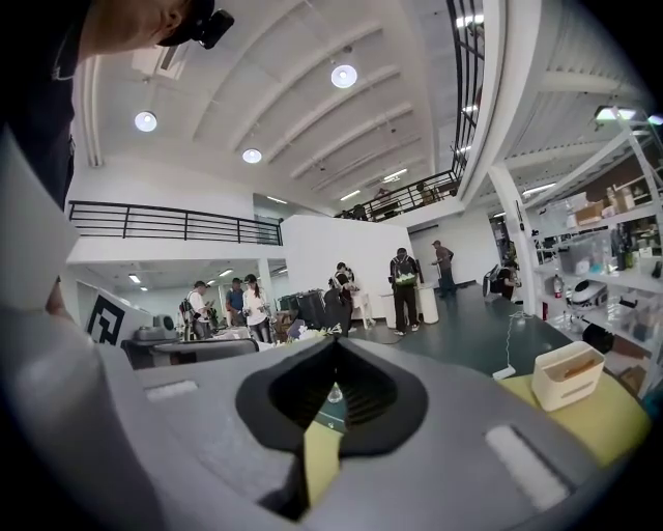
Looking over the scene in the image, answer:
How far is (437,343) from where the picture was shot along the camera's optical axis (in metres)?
1.866

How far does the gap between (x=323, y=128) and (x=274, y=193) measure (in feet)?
9.506

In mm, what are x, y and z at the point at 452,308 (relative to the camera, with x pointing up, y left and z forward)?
(-1067, -2628, 2990)

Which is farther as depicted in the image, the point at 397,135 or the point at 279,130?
the point at 397,135

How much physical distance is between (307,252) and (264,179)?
341.3 centimetres

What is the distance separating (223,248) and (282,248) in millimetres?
1877

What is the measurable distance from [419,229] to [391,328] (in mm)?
3583

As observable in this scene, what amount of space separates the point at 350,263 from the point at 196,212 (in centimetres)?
430.7

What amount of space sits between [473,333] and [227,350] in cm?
282.5

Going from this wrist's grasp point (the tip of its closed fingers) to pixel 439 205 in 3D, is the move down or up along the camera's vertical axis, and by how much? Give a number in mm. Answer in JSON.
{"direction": "up", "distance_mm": 1654}

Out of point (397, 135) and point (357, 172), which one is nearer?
point (397, 135)

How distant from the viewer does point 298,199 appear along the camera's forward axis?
6.262 m

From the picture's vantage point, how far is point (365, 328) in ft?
10.889

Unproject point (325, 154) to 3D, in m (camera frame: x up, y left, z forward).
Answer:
(3.931, 0.361, 5.099)

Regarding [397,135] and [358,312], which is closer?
[358,312]

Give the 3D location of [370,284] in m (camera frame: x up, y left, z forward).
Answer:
(-0.550, -0.816, 3.614)

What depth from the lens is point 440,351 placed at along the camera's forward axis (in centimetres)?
166.5

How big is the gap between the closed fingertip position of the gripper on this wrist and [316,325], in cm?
382.7

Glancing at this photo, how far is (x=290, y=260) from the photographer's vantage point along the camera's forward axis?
477.2cm

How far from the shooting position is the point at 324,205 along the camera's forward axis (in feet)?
24.354

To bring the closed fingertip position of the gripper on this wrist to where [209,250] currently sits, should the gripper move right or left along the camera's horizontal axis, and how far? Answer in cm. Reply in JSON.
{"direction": "left", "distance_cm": 317.0}

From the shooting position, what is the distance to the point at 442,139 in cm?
406.3

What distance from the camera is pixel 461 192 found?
3219mm

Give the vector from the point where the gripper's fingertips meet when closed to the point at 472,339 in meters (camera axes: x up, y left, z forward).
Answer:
(-1.013, -1.871, 1.488)

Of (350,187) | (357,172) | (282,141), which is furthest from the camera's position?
(350,187)

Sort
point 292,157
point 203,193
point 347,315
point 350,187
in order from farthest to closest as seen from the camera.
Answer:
point 350,187 > point 292,157 > point 203,193 > point 347,315

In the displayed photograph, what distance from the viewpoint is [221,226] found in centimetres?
378.0
